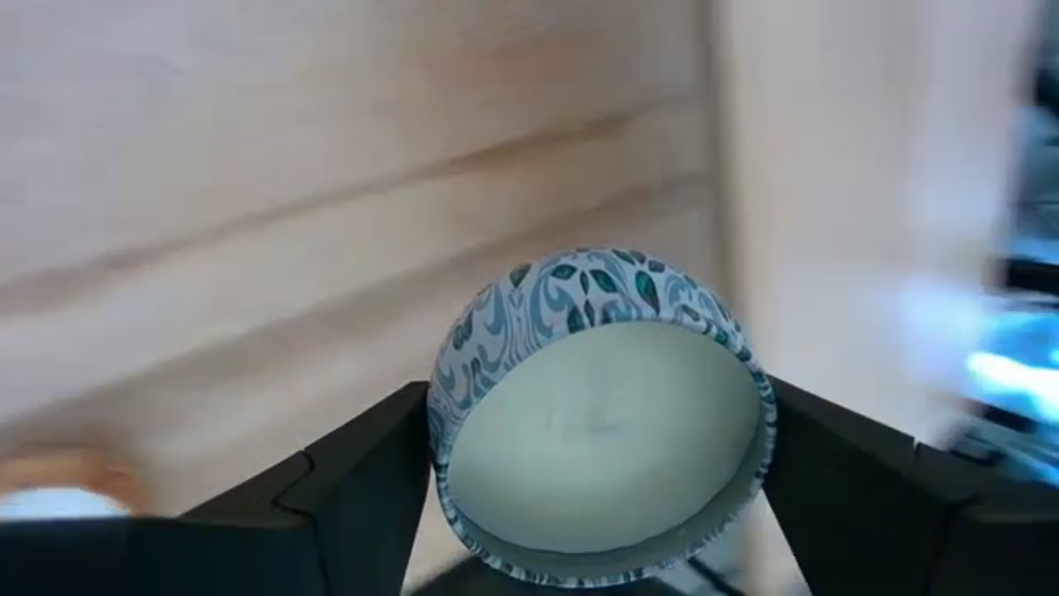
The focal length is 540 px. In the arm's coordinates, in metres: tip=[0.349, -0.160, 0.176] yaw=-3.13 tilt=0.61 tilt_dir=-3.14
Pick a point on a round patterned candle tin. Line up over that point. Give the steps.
Round patterned candle tin: at (598, 413)
Spot straight below the gripper: (583, 396)
Gap right in the image ≈ -0.009 m (measured parallel to the ground, though from here the point appears right of the landing spot)
Gap up in the image ≈ 0.006 m (measured parallel to the ground, though from here the point appears below the landing spot)
Image right, in the arm's axes = (cos(yaw), sin(yaw)) = (cos(-3.13), sin(-3.13)) = (-1.000, -0.012)
Image up, in the arm's axes = (-sin(yaw), cos(yaw)) = (0.012, -1.000)
Move = gap right × image right + gap up × image up = -0.009 × (-1.000, -0.012) + 0.006 × (0.012, -1.000) = (0.009, -0.006) m
New position = tip + move = (0.349, -0.160) + (0.009, -0.006) = (0.358, -0.166) m
Length of the move = √(0.009² + (-0.006)²) = 0.011 m
Lined up before moving (within 0.02 m)? 0.011 < 0.02, so yes
